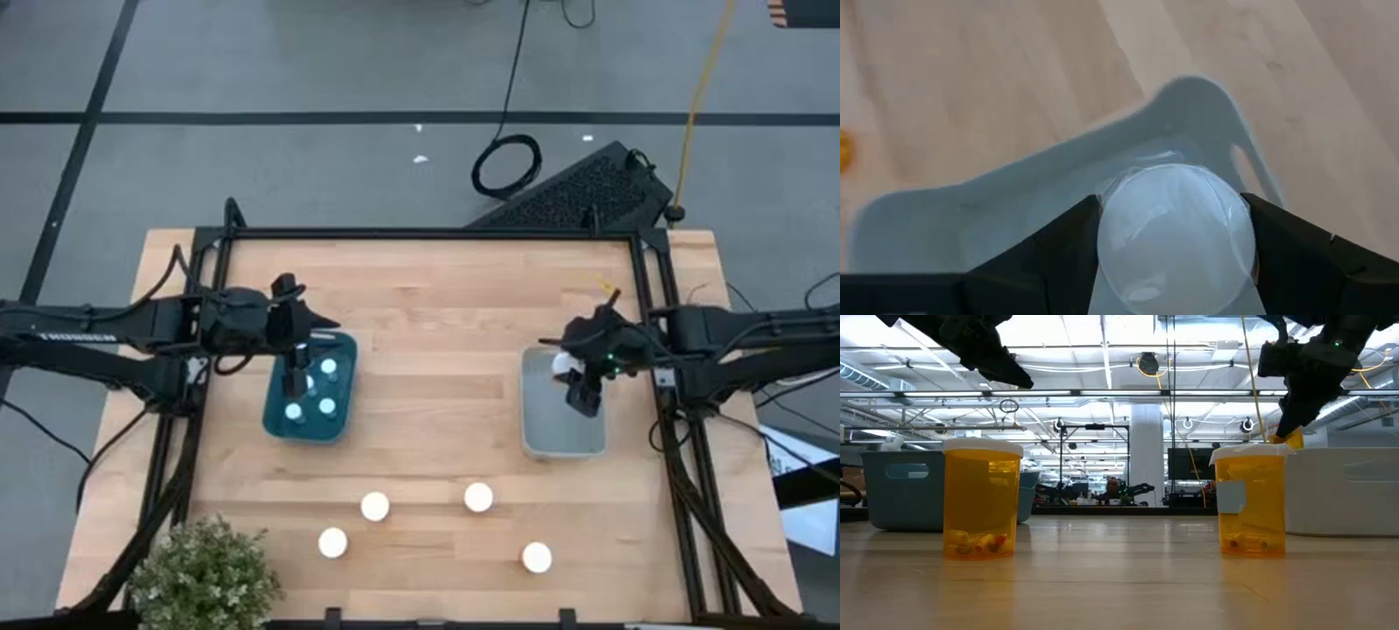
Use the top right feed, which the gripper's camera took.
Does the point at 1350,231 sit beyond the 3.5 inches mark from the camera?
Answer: Yes.
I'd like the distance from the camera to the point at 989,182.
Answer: The picture puts the point at 989,182 at a depth of 8 inches.
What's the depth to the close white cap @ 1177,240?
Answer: From the lens, the close white cap @ 1177,240 is about 4 inches away.
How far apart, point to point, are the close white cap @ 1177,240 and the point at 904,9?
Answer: The close white cap @ 1177,240 and the point at 904,9 are 12 inches apart.
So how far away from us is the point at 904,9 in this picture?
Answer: The point at 904,9 has a depth from the camera of 11 inches.
